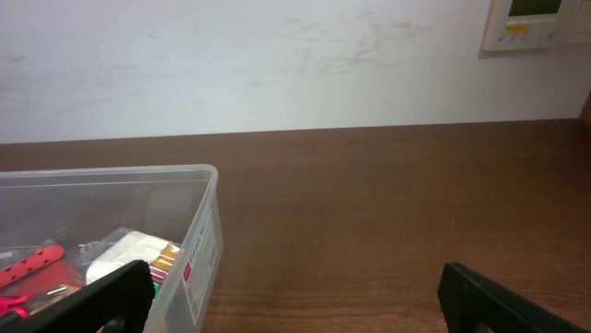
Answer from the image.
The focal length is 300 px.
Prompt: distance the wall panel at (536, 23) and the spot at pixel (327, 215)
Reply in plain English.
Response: Around 0.507 m.

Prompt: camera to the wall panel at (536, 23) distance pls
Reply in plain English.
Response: 0.517 m, roughly.

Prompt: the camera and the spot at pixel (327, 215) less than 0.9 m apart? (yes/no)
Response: yes

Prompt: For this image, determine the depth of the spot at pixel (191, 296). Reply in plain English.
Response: Somewhere near 0.228 m.

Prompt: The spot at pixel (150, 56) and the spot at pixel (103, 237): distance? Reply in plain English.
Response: Around 0.368 m, point to point.

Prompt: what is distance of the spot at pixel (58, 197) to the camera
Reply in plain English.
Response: Its depth is about 0.311 m.

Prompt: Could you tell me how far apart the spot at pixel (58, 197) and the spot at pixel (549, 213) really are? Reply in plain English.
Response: About 0.567 m.

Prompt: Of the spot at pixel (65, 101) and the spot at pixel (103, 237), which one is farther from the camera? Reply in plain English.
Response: The more distant is the spot at pixel (65, 101).

